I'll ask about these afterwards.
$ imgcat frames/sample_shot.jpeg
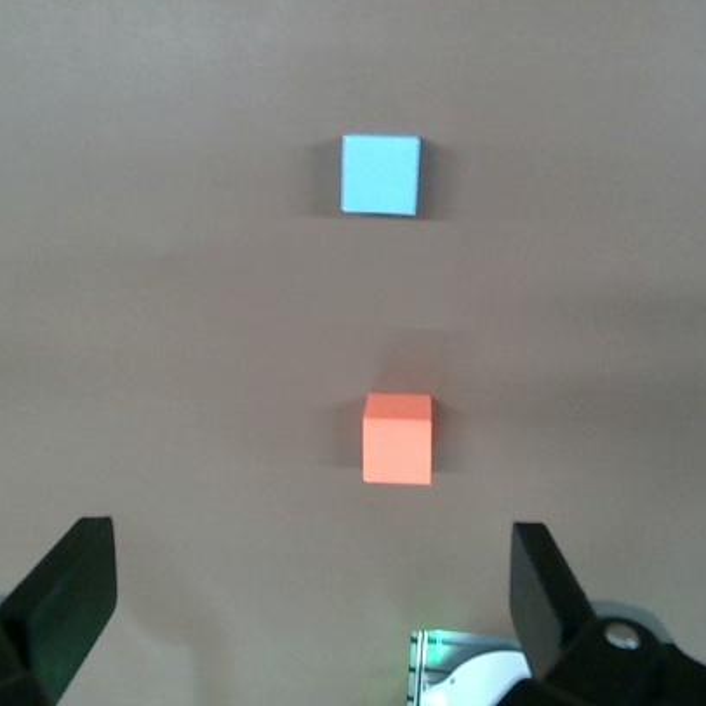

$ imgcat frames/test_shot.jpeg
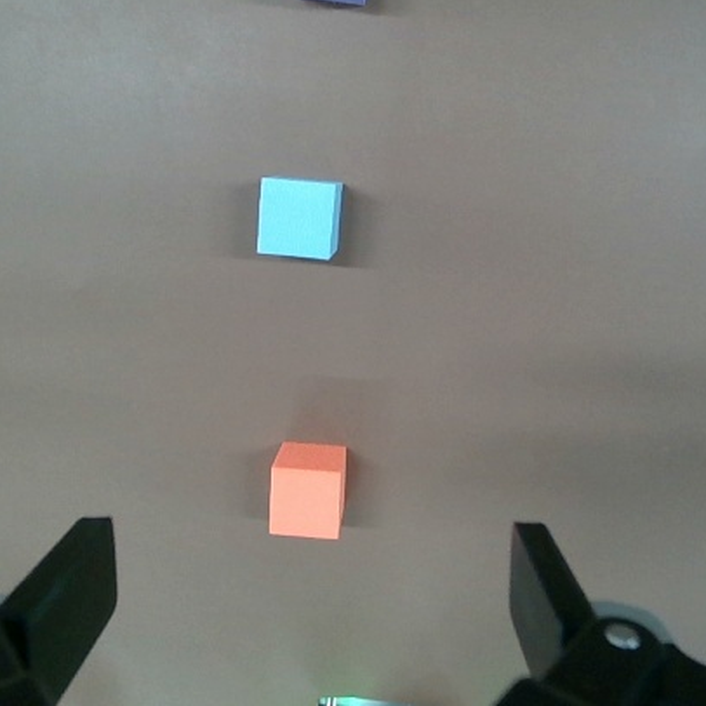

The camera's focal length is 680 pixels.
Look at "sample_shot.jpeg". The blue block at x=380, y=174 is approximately 6.6 cm in width.
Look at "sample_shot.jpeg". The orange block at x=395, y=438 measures 6.5 cm across.
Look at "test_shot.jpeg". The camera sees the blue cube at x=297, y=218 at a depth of 53.5 cm.
